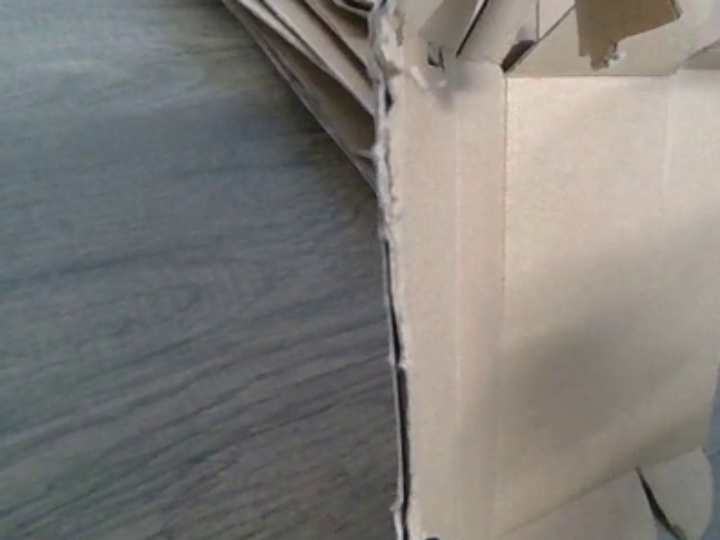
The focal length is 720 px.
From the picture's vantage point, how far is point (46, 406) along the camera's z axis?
10.44 inches

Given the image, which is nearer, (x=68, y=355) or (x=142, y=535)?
(x=142, y=535)

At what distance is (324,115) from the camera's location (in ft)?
1.316

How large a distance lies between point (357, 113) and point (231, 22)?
11.4 cm

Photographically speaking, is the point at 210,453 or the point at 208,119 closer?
the point at 210,453

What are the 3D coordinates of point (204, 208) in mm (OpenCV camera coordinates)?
(-73, -29, 349)

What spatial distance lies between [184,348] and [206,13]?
242 mm

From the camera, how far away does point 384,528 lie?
0.270 m

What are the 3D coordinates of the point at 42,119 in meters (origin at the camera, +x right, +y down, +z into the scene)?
(-0.151, -0.071, 0.356)

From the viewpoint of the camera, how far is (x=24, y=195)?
323mm

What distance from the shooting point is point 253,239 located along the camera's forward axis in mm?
345

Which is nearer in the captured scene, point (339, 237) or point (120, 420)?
point (120, 420)

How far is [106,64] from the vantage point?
0.394 meters

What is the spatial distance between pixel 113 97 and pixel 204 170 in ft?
0.209

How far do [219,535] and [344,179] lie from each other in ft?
0.673

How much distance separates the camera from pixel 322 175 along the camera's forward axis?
388 millimetres

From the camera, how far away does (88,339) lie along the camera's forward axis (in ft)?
0.942

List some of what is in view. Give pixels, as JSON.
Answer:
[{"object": "sheet", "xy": [604, 284]}]
